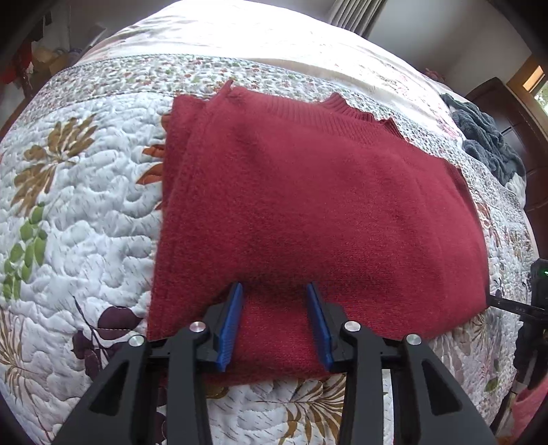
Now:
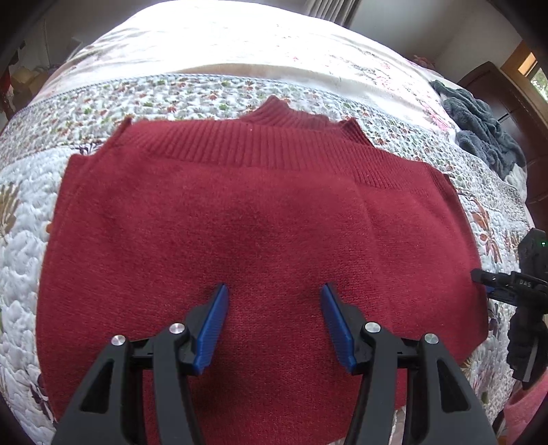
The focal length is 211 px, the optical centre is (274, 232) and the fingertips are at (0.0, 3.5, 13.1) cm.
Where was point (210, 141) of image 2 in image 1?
[306, 113]
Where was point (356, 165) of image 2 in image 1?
[399, 150]
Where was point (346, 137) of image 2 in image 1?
[388, 131]
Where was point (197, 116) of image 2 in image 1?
[280, 96]
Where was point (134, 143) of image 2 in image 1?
[251, 99]
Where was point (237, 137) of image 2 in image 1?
[323, 116]
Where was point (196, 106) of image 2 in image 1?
[275, 89]
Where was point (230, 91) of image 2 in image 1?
[297, 83]
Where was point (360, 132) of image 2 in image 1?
[396, 129]
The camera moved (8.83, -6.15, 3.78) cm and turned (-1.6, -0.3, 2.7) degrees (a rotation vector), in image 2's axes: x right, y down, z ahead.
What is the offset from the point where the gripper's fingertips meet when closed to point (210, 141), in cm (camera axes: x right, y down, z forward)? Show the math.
In image 1: (306, 113)
Lens distortion: too large to triangulate
Estimated depth ≈ 16.9 cm
Right of the camera ≈ -5.7 cm
Down from the camera ≈ -8.2 cm
From the fingertips = (right, down, depth) - fingertips = (-5.7, -8.2, 16.9) - (0.0, 3.5, 13.1) = (-5.7, -11.7, 3.8) cm
Between the fingers? no
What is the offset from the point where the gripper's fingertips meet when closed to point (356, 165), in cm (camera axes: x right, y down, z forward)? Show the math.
In image 1: (399, 150)
Lens distortion: too large to triangulate
Estimated depth ≈ 20.1 cm
Right of the camera ≈ 8.6 cm
Down from the camera ≈ -7.0 cm
From the fingertips = (right, down, depth) - fingertips = (8.6, -7.0, 20.1) - (0.0, 3.5, 13.1) = (8.6, -10.5, 7.0) cm
Between the fingers? no
